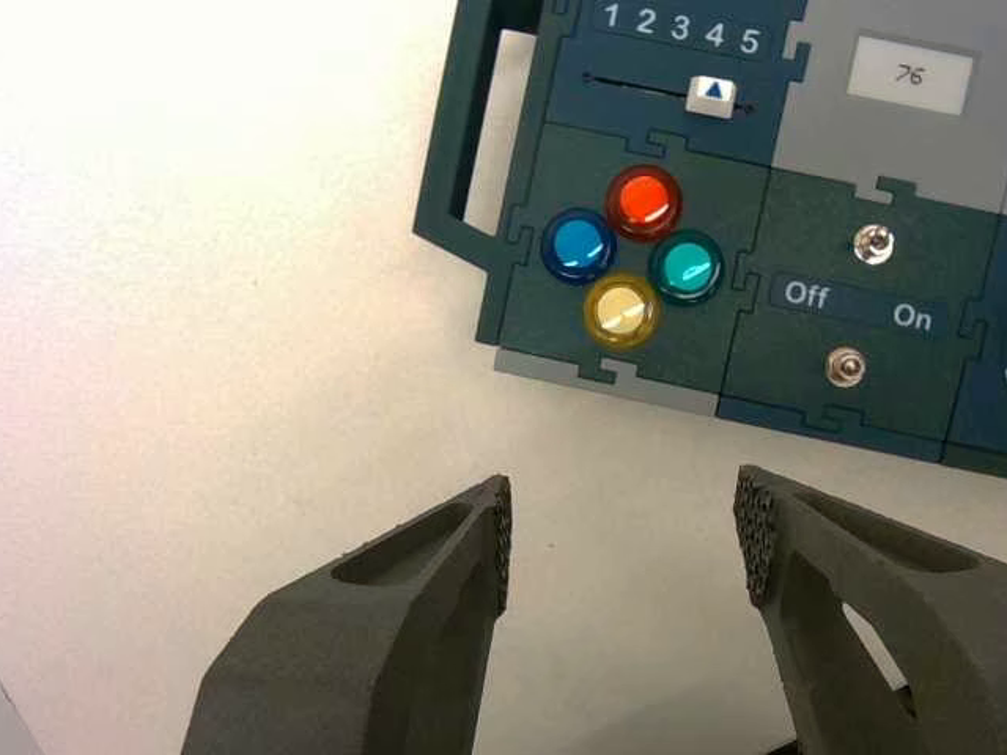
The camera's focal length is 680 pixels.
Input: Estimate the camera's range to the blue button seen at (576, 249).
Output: 28.3 cm from the camera.
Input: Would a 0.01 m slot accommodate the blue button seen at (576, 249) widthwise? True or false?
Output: false
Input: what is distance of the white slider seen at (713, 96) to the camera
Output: I'd estimate 27.1 cm.
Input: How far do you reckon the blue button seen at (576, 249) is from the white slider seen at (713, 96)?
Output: Close to 8.1 cm.
